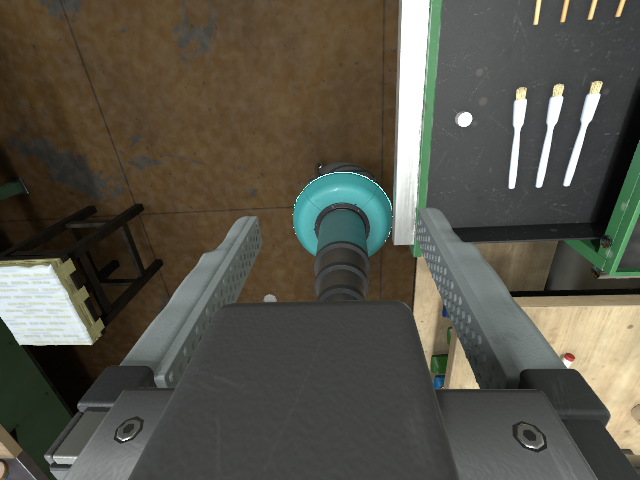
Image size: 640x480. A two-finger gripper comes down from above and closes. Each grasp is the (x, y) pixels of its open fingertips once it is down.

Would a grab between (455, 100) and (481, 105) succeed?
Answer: No

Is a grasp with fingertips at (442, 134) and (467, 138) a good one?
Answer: No

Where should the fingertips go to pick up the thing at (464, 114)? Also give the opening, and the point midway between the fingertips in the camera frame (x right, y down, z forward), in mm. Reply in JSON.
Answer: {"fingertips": [[454, 131], [469, 104]], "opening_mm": 45, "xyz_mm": [230, -198, 525]}

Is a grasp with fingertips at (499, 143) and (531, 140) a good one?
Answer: Yes

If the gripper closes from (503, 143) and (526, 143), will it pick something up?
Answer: Yes

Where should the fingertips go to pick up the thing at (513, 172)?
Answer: [[504, 143], [526, 139]]

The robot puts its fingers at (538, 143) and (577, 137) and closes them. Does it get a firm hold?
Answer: No

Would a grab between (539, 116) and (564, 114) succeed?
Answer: Yes

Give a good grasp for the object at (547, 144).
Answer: [[529, 140], [566, 137]]

